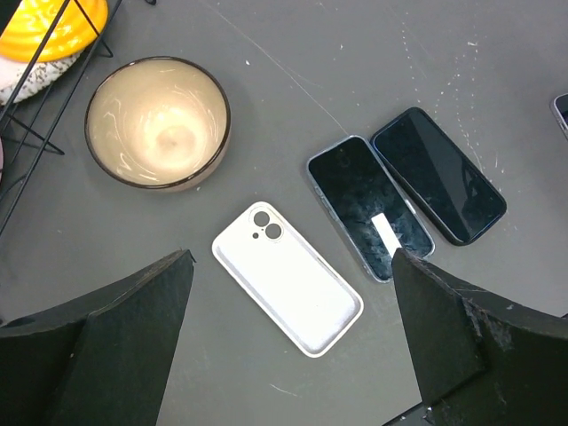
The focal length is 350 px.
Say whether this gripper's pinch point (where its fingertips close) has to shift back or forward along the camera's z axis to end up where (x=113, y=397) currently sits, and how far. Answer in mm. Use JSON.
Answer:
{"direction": "back", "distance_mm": 64}

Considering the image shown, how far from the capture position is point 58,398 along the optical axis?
2.65 inches

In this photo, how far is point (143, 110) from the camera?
34.6 cm

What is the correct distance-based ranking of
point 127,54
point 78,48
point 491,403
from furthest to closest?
point 127,54
point 78,48
point 491,403

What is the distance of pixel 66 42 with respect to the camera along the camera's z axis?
0.34 m

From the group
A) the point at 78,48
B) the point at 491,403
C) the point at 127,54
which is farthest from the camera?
the point at 127,54

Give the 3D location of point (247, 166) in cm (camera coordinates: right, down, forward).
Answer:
(-4.4, -5.0, 37.0)

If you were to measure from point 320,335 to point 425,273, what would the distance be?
0.24 meters

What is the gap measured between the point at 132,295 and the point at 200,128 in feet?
0.95

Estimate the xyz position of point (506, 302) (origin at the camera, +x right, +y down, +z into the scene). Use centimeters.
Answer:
(5.6, 2.3, 8.9)

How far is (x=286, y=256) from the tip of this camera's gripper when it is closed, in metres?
0.20

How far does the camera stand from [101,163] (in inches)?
11.69

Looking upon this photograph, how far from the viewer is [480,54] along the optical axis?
416mm

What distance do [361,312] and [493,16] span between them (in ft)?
1.32

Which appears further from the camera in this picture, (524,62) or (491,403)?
(524,62)

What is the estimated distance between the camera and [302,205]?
36.3 centimetres

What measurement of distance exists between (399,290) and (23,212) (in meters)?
0.38

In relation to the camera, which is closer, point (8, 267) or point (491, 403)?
point (491, 403)

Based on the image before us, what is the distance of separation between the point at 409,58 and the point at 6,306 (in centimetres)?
50.3

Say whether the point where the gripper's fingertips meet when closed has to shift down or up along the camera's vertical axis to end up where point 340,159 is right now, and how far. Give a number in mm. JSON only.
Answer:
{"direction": "up", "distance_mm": 76}

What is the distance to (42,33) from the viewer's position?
1.121 ft

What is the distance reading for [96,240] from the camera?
34.6 cm

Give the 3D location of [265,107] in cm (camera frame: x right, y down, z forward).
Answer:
(-2.5, -11.8, 38.7)

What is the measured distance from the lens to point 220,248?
34.8 cm

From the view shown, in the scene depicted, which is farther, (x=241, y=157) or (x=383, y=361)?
(x=241, y=157)

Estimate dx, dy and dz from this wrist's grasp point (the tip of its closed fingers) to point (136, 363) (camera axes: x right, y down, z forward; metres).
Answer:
(-0.044, 0.023, -0.052)

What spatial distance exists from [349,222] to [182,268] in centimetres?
23.9
